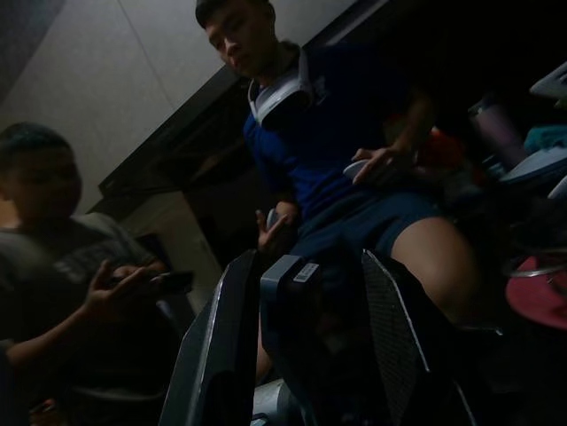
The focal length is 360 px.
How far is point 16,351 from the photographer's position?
66.5 centimetres

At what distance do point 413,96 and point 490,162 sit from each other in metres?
0.410

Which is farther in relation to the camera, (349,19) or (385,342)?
(349,19)

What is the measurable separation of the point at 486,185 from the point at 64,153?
3.774 feet

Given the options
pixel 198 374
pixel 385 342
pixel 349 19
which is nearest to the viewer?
pixel 198 374

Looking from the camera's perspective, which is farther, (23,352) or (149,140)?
(149,140)

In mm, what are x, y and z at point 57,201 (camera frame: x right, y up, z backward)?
(-548, 13, -879)

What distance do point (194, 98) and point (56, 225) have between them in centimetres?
53.7

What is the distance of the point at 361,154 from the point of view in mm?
838

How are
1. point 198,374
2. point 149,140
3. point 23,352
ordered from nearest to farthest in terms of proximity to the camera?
1. point 198,374
2. point 23,352
3. point 149,140

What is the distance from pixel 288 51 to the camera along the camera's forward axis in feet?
3.151

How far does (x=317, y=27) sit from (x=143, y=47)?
0.694 m

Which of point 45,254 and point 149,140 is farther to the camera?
point 149,140

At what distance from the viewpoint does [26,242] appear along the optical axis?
82.8cm

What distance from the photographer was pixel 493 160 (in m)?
1.134

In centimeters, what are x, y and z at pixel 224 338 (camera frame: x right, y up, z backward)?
(-1.1, -2.6, -7.2)

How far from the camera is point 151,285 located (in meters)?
0.710

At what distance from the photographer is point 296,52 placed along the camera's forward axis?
95.8cm

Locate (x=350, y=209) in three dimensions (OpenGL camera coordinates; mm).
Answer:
(165, -6, -853)

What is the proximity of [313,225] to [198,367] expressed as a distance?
82.3 cm

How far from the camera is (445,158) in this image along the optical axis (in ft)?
3.404

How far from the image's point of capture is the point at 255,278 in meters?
0.089

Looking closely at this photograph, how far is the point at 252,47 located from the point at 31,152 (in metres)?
0.576
